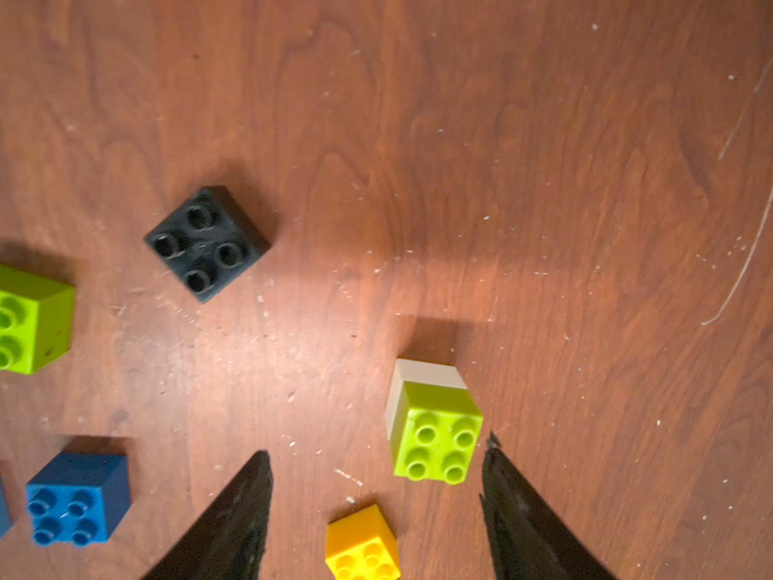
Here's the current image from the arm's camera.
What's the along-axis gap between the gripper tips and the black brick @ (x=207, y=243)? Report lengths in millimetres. 55 mm
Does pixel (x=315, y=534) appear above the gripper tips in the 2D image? no
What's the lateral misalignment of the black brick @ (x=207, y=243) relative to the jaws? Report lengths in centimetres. 7.0 cm left
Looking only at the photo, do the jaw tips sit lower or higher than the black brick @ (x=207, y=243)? lower
